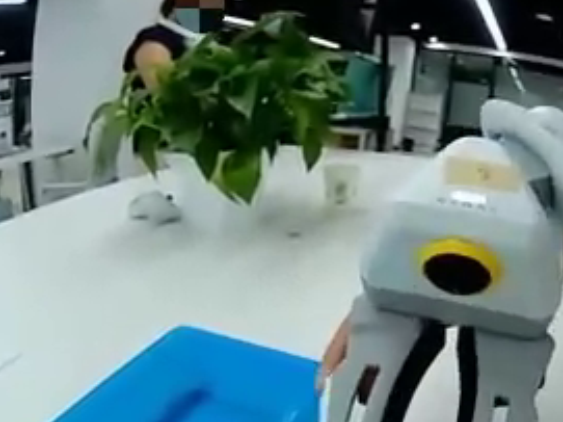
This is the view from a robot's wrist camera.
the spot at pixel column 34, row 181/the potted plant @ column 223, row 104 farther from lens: The spot at pixel column 34, row 181
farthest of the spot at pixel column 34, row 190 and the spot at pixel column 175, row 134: The spot at pixel column 34, row 190
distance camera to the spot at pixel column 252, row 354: 27.6 centimeters
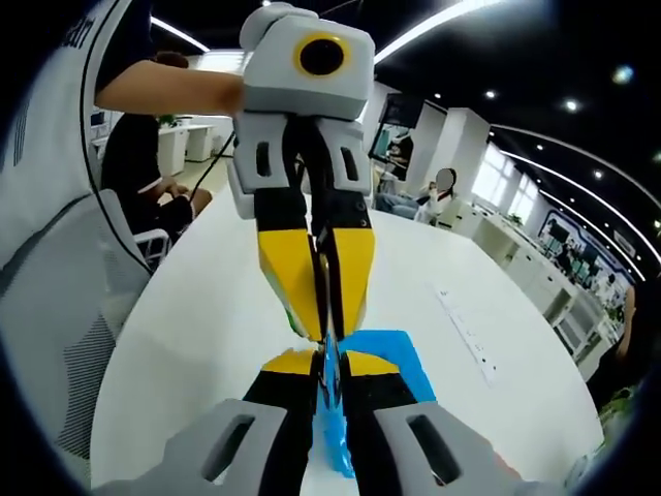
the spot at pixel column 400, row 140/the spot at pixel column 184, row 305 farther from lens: The spot at pixel column 400, row 140
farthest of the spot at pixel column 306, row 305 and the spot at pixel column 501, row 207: The spot at pixel column 501, row 207
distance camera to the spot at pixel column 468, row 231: 278.6 centimeters
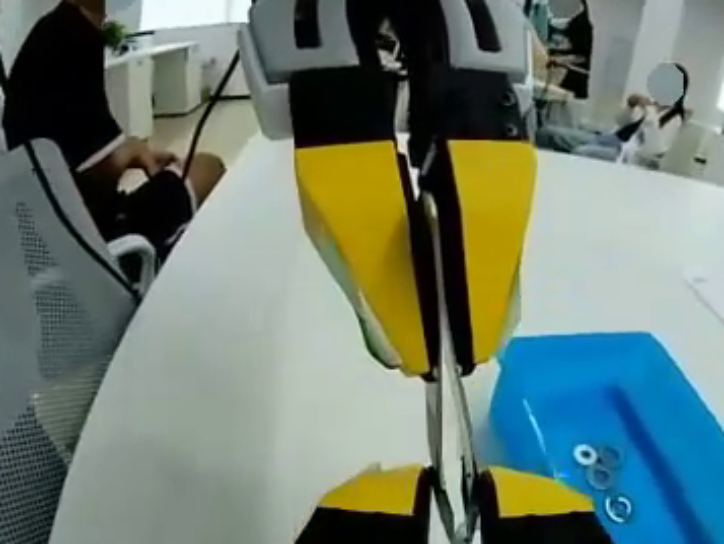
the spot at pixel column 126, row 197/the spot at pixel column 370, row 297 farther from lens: The spot at pixel column 126, row 197
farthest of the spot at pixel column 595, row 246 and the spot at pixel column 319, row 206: The spot at pixel column 595, row 246
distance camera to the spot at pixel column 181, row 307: 33.5 centimeters
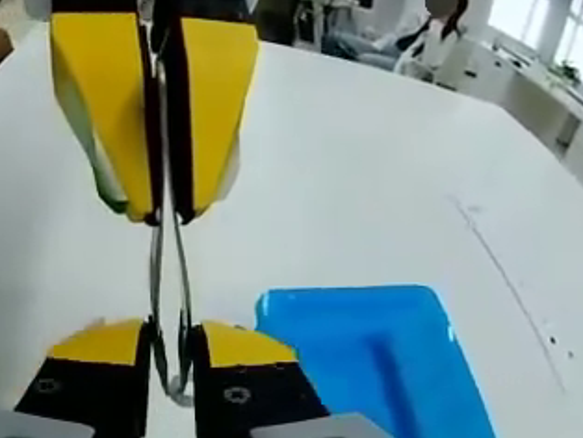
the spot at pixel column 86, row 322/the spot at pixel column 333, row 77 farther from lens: The spot at pixel column 333, row 77
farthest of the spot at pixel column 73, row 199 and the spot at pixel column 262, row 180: The spot at pixel column 262, row 180
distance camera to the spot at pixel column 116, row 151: 7.4 centimeters
